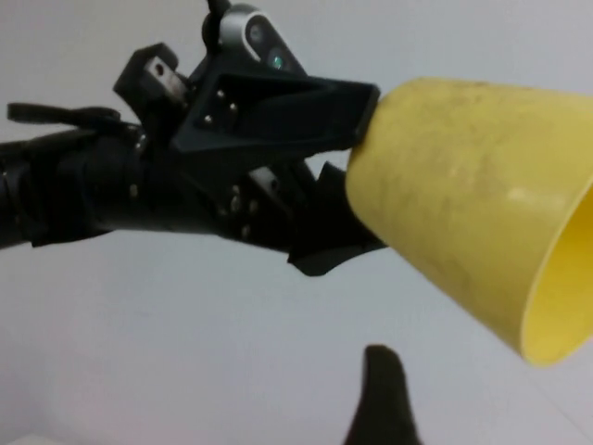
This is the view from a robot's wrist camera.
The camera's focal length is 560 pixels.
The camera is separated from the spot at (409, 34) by 59 centimeters.
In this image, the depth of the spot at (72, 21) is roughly 65 centimeters.
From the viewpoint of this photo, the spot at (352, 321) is 72 centimeters away.
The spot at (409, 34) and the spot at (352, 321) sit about 35 centimeters from each other.
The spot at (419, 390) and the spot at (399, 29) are 43 centimeters apart.
